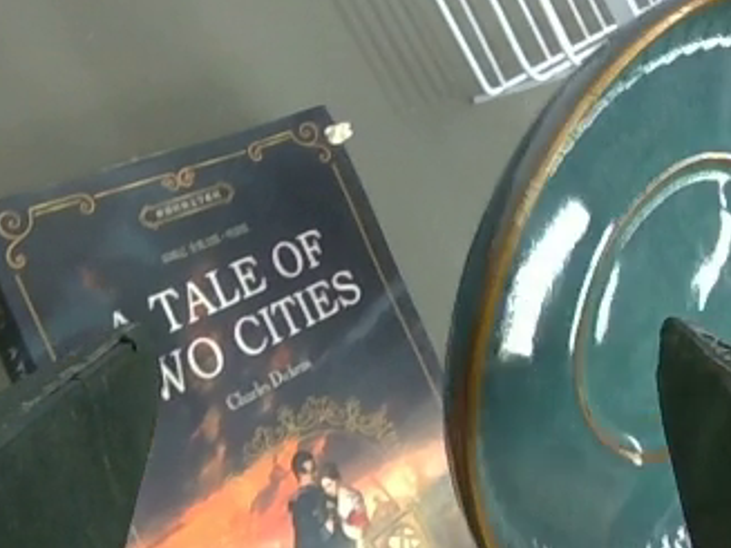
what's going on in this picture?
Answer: a gripper's two dark fingers are over a grey surface with a copy of a tale of two cities, a shiny teal dish with a brown rim, and part of a white wire rack.
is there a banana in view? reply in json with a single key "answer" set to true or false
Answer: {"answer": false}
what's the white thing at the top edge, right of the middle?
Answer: it's part of a white wire rack.
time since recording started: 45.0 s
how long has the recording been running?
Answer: 45.0 seconds
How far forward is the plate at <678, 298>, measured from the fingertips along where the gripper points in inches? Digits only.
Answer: 1.2
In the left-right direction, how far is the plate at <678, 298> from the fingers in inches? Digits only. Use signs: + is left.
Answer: -2.3
